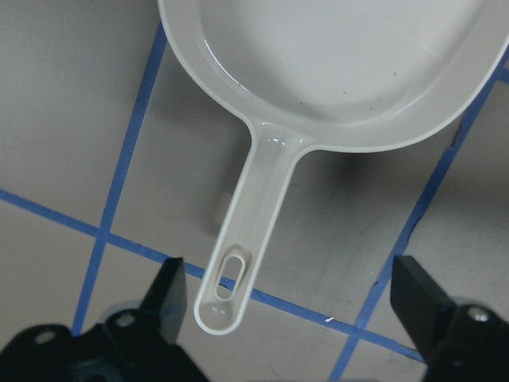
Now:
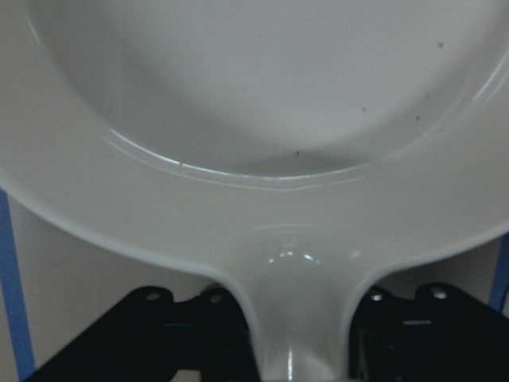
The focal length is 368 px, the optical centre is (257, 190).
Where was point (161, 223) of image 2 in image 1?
[262, 118]
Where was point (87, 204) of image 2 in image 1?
[231, 95]
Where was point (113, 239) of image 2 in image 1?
[240, 114]
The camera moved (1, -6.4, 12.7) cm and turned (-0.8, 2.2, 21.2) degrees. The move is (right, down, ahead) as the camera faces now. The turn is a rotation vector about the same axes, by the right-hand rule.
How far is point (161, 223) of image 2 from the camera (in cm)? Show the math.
Same point in image 1: (262, 118)
Lens distortion: small
Corrected for the turn = (262, 118) rotated by (0.8, -2.2, -21.2) degrees = (221, 118)
Disparity in y = 118 - 223 = -105 px
Pixels from centre = 118 - 190 = -72 px
Depth = (focal length · move down - pixels from centre · move ahead) / disparity = (368 · (-6.4) - (-72) · 12.7) / (-105) = (-2355.2 - (-914.4)) / (-105) = -1440.8 / (-105) = 13.7 cm
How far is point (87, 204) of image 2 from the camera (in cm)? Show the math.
Same point in image 1: (231, 95)
Lens distortion: small
Corrected for the turn = (231, 95) rotated by (0.8, -2.2, -21.2) degrees = (183, 108)
Disparity in x = 183 - 87 = 96 px
Pixels from centre = 183 - 257 = -74 px
Depth = (focal length · move right - pixels from centre · move ahead) / disparity = (368 · 1 - (-74) · 12.7) / 96 = (368 - (-939.8)) / 96 = 1307.8 / 96 = 13.6 cm
